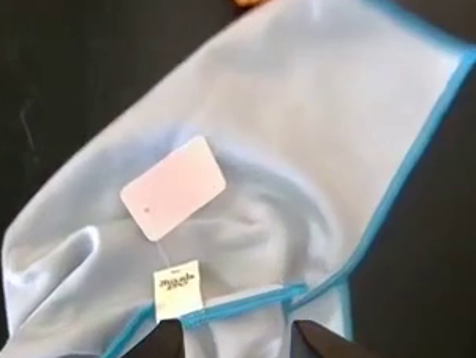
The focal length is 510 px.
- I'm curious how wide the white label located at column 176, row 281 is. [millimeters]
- 25 mm, roughly.
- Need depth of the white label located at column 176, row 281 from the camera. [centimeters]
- It's about 27.9 cm away.
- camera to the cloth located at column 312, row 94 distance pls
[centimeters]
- Roughly 26.4 cm.
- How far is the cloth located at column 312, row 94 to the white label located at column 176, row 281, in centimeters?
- Best guess: 12.1 cm.
